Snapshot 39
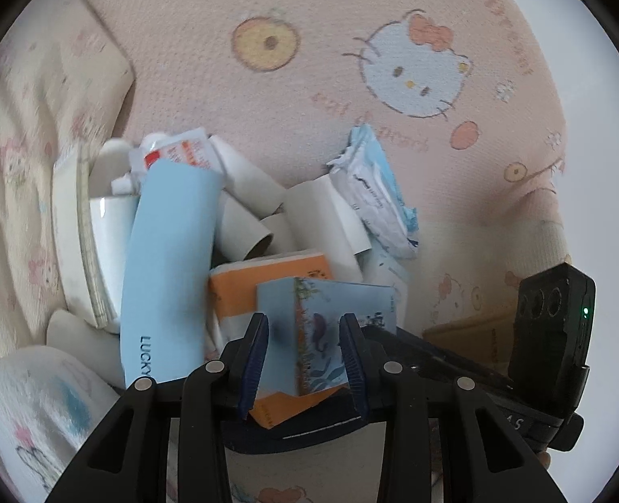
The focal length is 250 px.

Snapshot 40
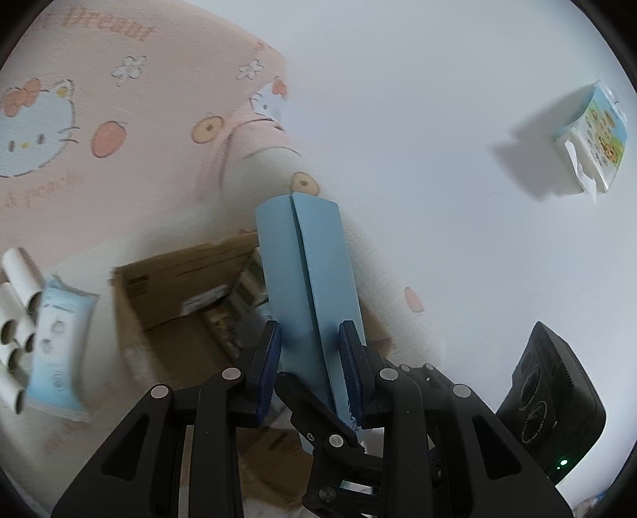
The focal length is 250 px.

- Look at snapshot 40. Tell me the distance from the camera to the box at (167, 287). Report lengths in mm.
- 250 millimeters
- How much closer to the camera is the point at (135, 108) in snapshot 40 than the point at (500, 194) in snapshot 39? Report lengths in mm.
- 169 millimeters
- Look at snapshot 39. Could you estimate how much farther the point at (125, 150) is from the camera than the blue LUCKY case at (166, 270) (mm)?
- 26 millimeters
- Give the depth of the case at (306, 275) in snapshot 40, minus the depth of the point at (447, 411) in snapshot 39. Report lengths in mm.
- 60 millimeters
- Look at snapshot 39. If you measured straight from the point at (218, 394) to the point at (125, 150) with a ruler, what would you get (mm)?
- 207 millimeters
